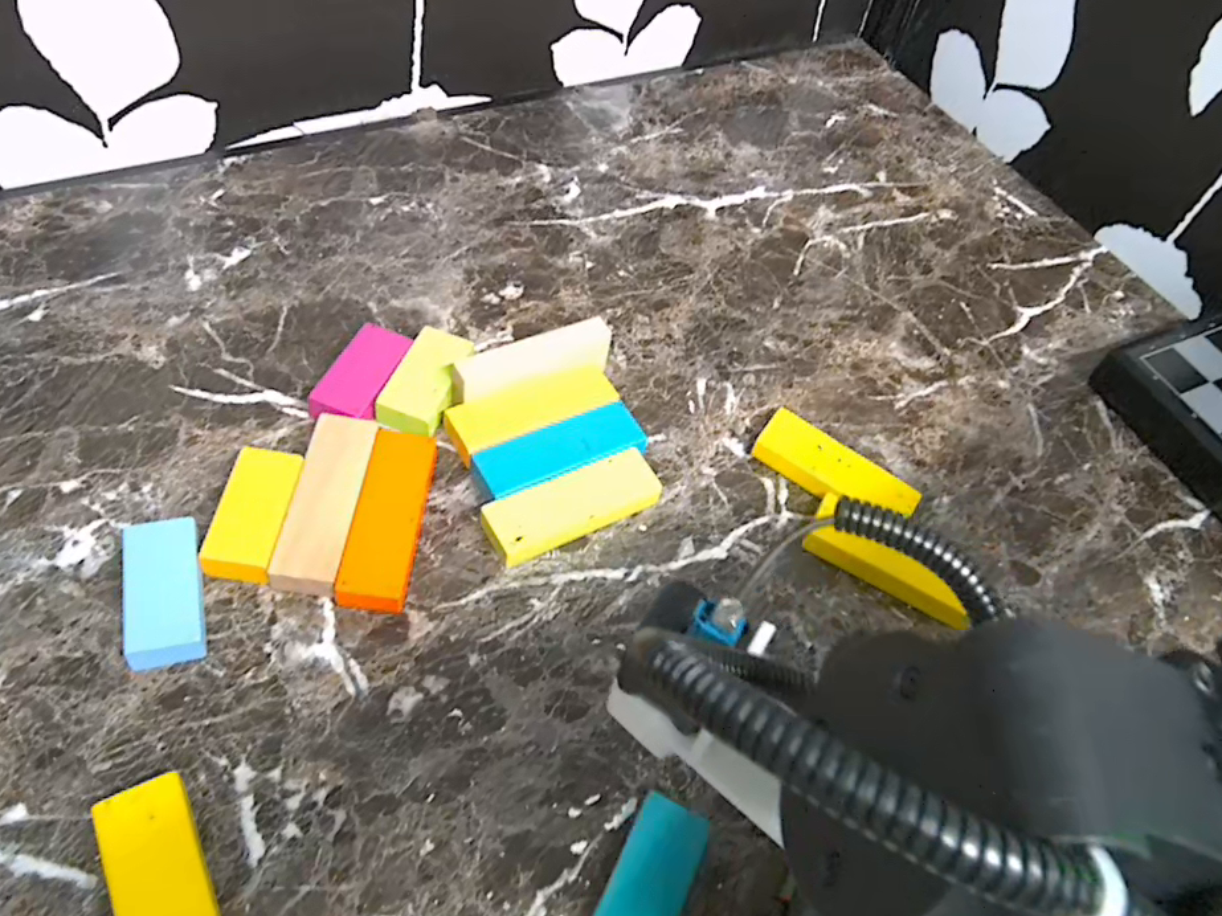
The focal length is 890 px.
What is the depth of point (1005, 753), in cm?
14.9
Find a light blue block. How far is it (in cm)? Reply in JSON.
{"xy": [156, 548], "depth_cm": 38.6}
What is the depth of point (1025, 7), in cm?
75.8
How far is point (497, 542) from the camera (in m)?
0.431
